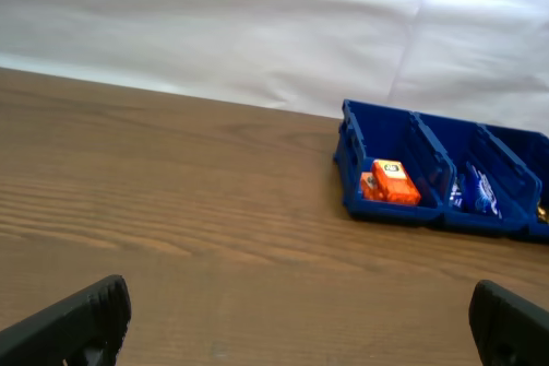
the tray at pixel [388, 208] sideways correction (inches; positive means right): +3.3
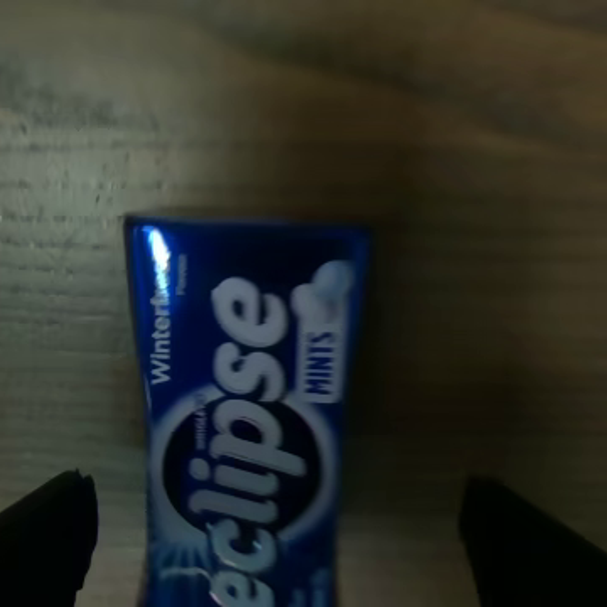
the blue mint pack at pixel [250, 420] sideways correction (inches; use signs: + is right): -0.2
